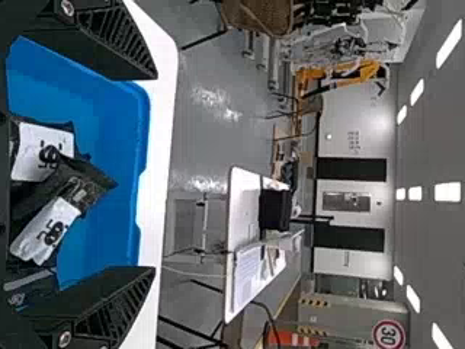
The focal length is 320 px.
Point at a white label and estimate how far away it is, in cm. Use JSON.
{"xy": [32, 169], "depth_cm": 30.3}
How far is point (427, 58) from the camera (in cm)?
613.9
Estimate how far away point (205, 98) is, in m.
2.691
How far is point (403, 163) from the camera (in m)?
8.195
